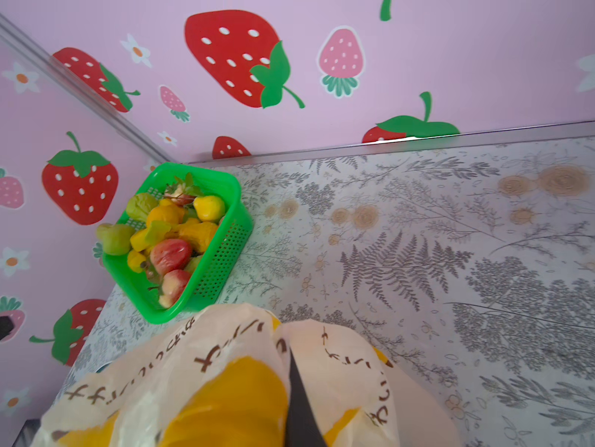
[INFO] the spot at pixel (x=521, y=240) range from camera: 296mm
[INFO] the spot at pixel (x=127, y=338) z-depth: 534mm
[INFO] the spot at pixel (x=60, y=229) depth value: 594mm
[INFO] measured depth of the spot at pixel (x=96, y=56): 500mm
